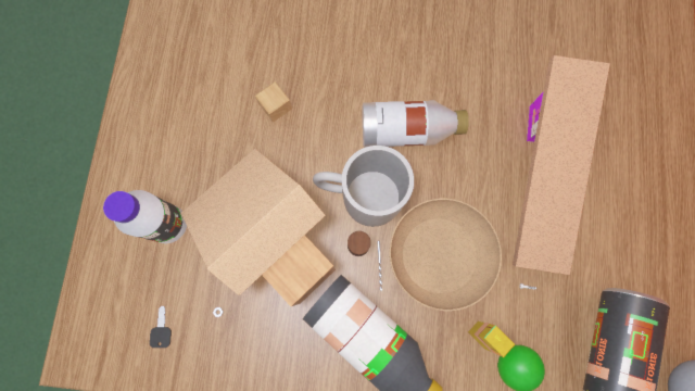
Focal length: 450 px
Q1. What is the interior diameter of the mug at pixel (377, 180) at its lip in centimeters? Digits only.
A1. 6.7

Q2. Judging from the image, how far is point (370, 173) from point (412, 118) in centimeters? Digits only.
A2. 8.5

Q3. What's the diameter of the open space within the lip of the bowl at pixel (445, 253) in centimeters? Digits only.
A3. 12.4

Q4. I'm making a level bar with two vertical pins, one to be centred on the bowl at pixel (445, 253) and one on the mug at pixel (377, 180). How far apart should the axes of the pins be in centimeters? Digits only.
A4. 10.8

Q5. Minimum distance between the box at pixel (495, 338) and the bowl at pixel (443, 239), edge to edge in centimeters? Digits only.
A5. 2.5

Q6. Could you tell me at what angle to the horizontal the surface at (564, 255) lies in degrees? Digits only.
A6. 16

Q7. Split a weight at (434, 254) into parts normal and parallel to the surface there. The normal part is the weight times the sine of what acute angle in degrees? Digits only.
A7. 90

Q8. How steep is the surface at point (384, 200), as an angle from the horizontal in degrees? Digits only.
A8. 0

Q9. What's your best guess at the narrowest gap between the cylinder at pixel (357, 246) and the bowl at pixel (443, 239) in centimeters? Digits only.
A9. 2.2

